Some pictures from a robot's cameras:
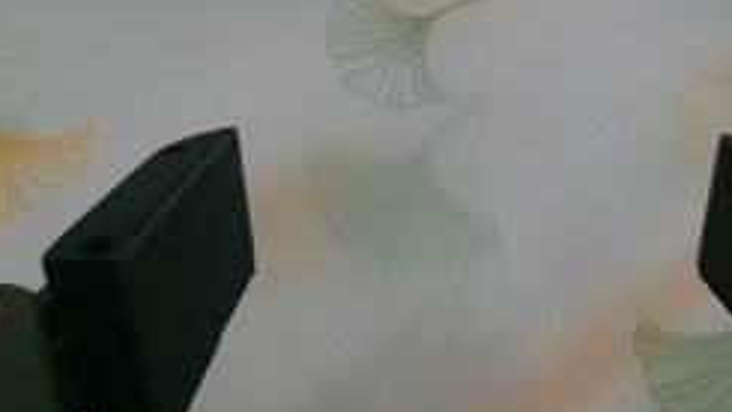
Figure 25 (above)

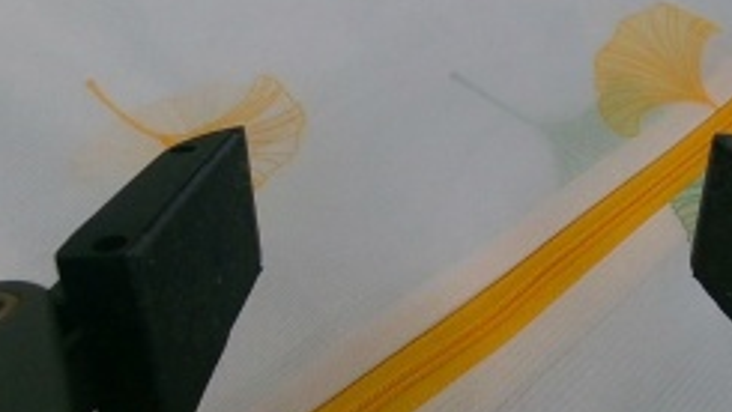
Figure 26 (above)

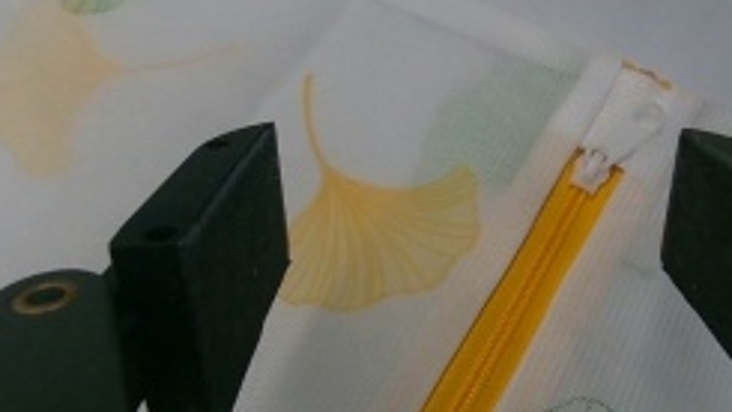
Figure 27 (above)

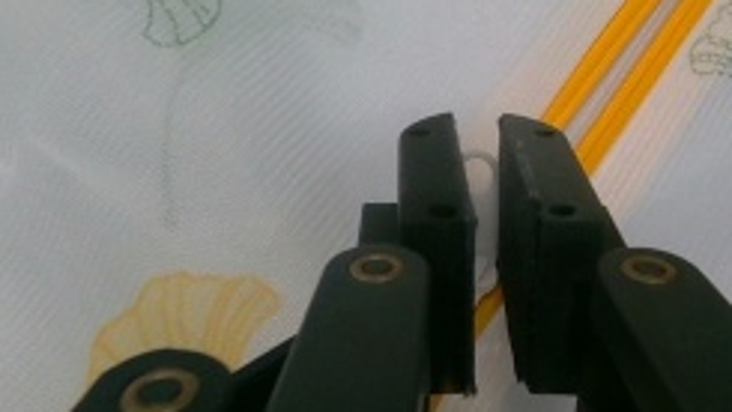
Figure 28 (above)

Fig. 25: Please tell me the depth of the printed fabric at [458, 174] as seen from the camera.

6.9 inches

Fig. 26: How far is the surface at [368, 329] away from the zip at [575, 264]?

2.0 inches

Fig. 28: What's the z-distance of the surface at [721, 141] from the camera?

4.5 inches

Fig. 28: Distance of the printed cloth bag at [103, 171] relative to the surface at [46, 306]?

0.9 inches

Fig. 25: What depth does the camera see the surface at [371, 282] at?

6.3 inches

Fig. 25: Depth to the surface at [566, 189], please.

6.7 inches

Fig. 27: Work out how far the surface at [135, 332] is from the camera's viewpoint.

3.1 inches

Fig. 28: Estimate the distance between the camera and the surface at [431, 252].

2.8 inches

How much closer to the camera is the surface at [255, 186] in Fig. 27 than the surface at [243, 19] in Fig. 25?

5.0 inches

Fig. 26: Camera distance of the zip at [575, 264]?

5.9 inches

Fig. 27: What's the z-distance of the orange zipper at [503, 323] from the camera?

5.1 inches

